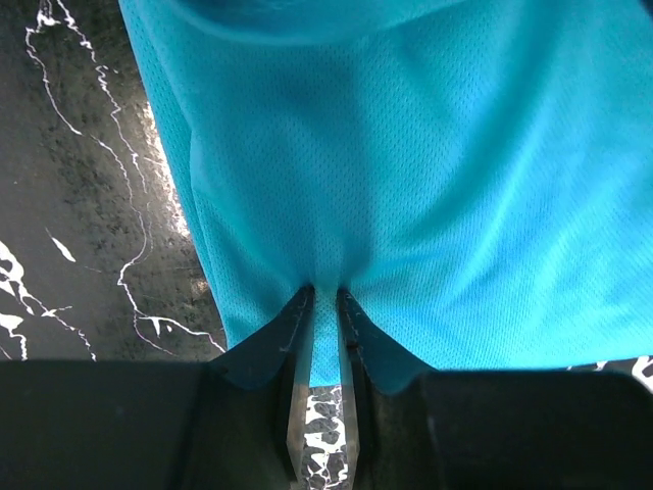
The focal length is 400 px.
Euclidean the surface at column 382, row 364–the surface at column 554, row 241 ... 83 millimetres
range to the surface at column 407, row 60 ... 105 millimetres
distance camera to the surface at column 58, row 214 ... 128 millimetres
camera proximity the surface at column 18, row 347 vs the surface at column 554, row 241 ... The surface at column 554, row 241
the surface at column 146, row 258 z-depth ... 139 millimetres
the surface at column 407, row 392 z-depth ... 39 millimetres
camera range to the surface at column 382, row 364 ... 78 millimetres
